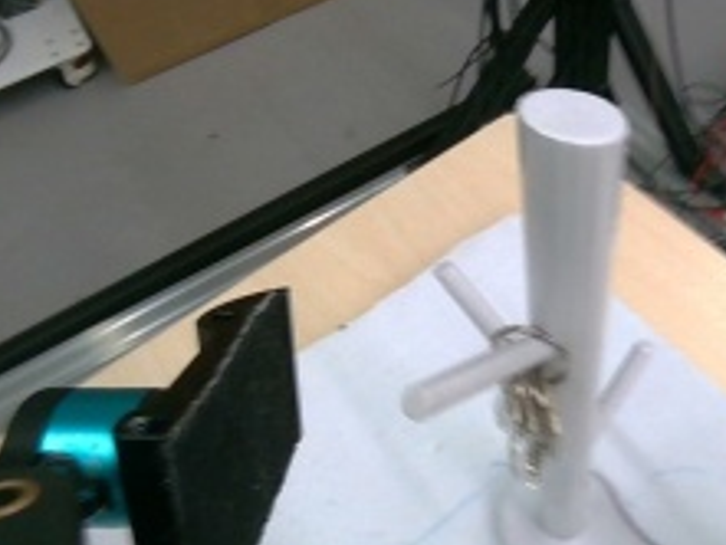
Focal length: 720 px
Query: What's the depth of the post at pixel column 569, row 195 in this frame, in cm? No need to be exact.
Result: Approx. 13 cm
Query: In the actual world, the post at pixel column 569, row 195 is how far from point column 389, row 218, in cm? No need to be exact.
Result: Approx. 37 cm
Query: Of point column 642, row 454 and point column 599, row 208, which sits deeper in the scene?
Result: Point column 642, row 454
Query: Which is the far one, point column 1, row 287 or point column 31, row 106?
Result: Point column 31, row 106
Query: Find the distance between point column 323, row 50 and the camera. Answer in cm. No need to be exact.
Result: Approx. 171 cm
